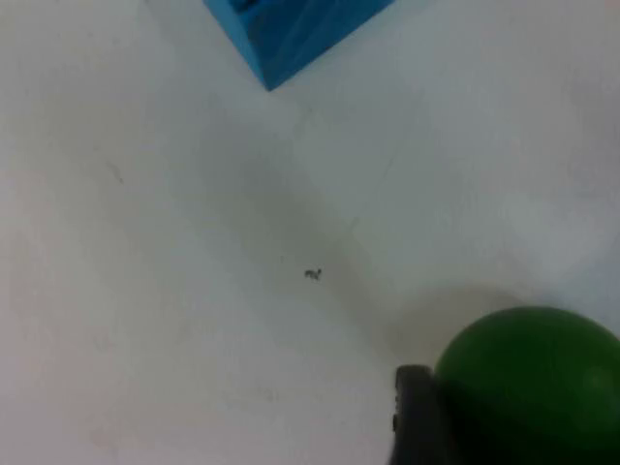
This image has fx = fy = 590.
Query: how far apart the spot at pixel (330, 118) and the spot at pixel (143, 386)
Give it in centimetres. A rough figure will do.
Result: Looks like 7 cm.
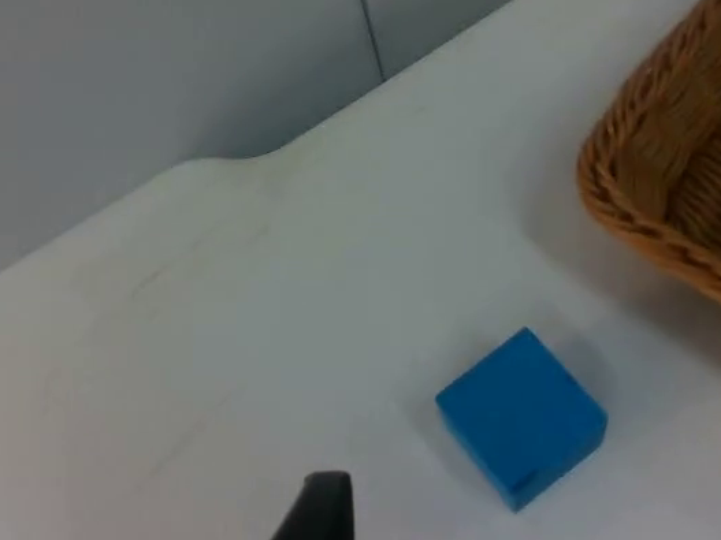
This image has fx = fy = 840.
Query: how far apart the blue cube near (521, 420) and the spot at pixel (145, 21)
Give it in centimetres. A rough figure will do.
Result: Looks like 25 cm.
